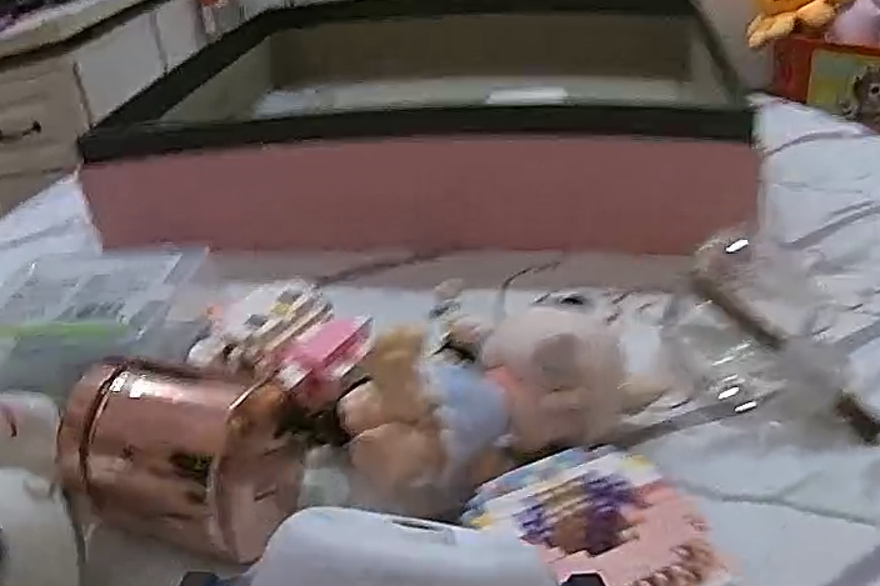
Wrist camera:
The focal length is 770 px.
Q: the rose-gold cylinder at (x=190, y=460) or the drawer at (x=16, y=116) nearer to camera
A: the rose-gold cylinder
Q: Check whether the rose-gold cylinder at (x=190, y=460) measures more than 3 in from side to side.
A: nope
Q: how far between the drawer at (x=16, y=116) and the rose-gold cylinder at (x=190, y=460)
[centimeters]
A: 119 cm
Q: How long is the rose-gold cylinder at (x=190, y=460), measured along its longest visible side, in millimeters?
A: 61 mm
